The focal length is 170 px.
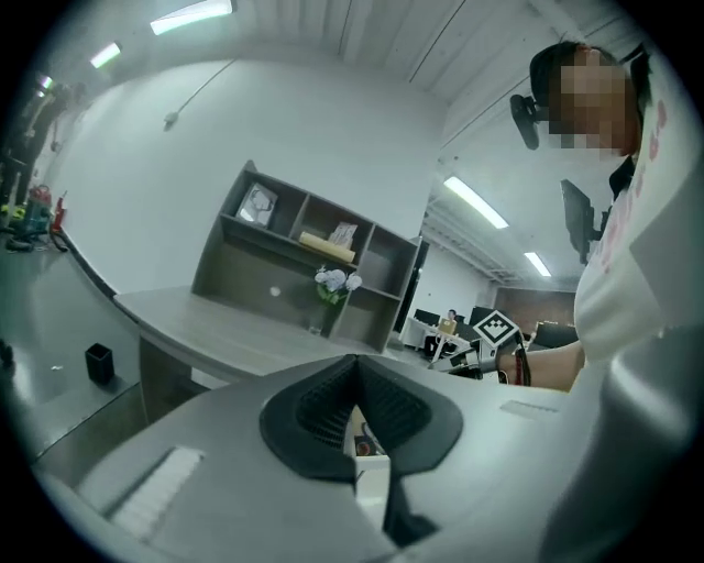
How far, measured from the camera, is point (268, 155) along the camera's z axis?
0.731 meters

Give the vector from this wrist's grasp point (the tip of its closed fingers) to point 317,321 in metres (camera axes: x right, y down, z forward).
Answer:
(-0.171, 0.152, 0.597)

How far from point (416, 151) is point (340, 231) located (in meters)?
0.844

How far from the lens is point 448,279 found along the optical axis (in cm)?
390.9

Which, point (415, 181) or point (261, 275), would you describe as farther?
point (415, 181)

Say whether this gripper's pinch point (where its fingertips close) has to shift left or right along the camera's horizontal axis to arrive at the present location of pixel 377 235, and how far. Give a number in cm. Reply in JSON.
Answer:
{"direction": "right", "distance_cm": 10.8}

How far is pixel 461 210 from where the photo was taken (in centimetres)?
255.2

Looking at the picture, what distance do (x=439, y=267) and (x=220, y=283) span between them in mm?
4222

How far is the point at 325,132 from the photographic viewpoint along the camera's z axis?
801 millimetres

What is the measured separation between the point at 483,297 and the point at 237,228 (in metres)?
5.695

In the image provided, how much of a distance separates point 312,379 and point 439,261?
437.3 cm

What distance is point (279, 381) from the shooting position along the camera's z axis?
0.071m

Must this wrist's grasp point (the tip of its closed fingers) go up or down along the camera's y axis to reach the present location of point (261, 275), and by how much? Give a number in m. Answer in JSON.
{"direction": "up", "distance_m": 0.052}

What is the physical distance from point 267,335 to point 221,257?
447 mm

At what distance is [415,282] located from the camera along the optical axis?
3.781 m

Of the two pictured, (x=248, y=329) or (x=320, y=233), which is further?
(x=320, y=233)

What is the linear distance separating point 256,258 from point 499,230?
3.732 m

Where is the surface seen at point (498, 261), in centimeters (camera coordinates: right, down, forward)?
(354.5, -34.4, 331.1)

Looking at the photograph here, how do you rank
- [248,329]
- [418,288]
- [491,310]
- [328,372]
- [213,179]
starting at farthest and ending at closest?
[418,288]
[491,310]
[213,179]
[248,329]
[328,372]

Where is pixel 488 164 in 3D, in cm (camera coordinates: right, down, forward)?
(167.2, -138.0, 148.9)

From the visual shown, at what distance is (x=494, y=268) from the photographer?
3.789 meters

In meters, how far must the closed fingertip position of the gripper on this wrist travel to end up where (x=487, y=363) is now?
0.264

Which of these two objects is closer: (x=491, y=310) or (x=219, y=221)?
(x=219, y=221)

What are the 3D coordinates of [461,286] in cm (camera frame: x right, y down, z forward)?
(287.7, 30.4, 400.4)

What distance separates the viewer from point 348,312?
0.820 m

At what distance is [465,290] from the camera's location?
4.035 m

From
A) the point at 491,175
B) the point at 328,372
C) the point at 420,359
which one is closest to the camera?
the point at 328,372
